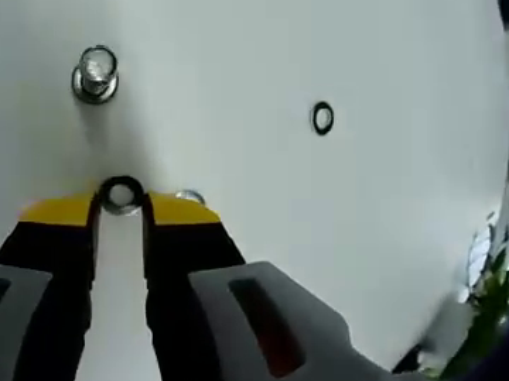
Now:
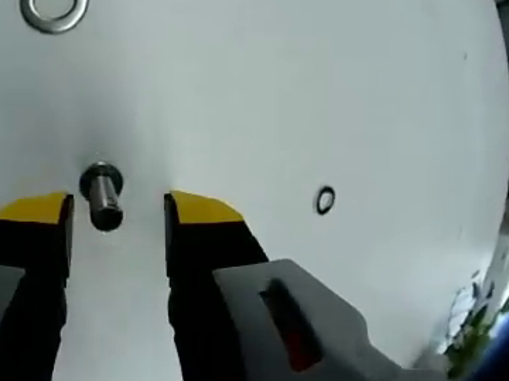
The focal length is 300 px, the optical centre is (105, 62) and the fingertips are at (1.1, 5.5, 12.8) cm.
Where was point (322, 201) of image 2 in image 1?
[319, 119]
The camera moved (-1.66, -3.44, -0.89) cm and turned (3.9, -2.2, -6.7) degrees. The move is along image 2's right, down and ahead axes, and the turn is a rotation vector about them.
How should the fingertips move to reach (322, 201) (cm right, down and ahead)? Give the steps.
Match in image 1: (319, 119)
Lens distortion: too large to triangulate
Depth by eye ≈ 14.1 cm
Right of the camera ≈ 14.1 cm
Down from the camera ≈ 9.1 cm
Offset = (right, down, depth) - fingertips = (14.1, 9.1, 14.1) - (1.1, 5.5, 12.8) = (13.0, 3.6, 1.3) cm
Would closing now pinch that exact spot? no
